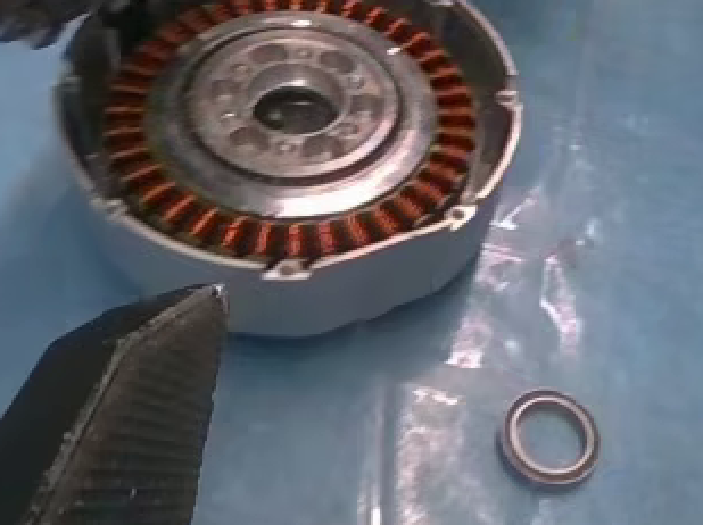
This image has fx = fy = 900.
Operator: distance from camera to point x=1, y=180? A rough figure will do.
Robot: Around 0.20 meters.
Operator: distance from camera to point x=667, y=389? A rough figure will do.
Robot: Around 0.18 meters.
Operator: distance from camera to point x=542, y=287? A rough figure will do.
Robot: Around 0.19 meters.
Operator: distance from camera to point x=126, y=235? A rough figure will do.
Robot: Around 0.16 meters.
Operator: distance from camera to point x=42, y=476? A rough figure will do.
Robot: Around 0.07 meters.
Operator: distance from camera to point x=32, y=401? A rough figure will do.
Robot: Around 0.08 meters.
